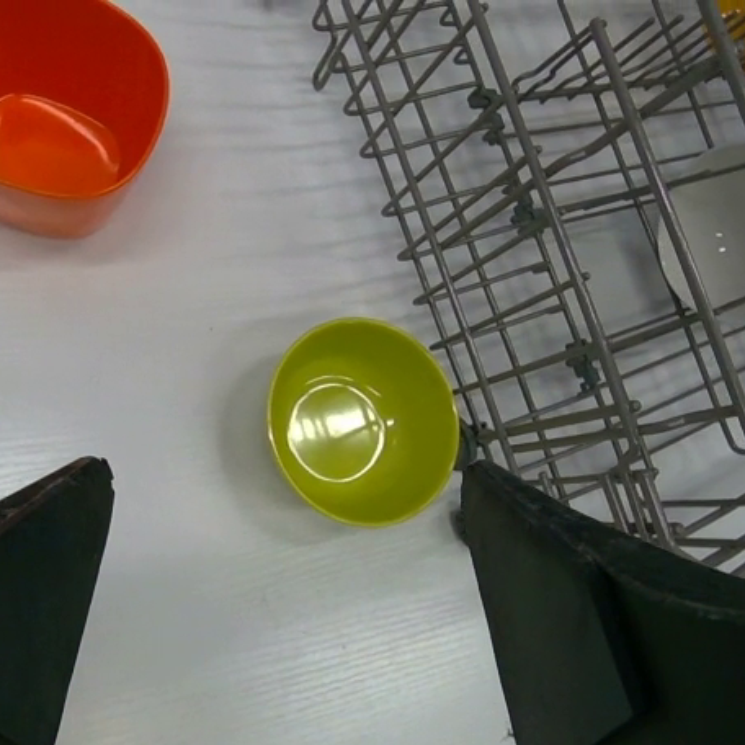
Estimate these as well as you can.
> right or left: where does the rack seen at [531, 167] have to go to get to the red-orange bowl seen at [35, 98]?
Left
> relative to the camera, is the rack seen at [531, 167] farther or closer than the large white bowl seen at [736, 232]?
Closer
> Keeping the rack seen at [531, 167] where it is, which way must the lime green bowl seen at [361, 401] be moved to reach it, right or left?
Right
